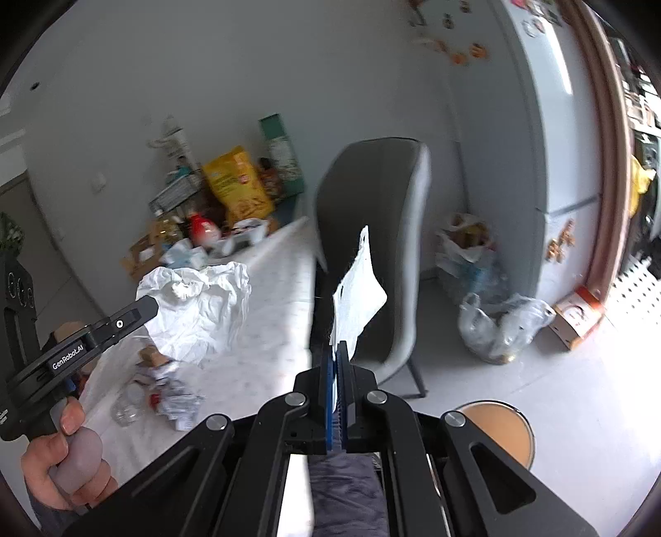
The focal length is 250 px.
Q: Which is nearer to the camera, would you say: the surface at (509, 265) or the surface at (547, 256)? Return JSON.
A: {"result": "surface at (547, 256)"}
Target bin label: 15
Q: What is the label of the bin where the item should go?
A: The item should go in the bin labelled 15.
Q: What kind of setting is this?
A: A room with a cluttered table and a fridge.
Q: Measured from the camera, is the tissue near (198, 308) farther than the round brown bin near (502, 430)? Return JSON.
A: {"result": false}
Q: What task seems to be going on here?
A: Someone seems to be using hand-held grippers to pick up crumpled white tissues, perhaps to tidy up.
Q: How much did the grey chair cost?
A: Can't tell from the photo.
